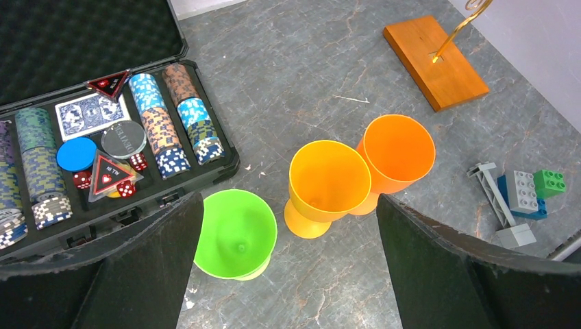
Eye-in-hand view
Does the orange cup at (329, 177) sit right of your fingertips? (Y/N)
Y

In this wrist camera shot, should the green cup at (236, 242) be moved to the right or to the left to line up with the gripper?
right

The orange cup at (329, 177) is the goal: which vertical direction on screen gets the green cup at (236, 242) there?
up

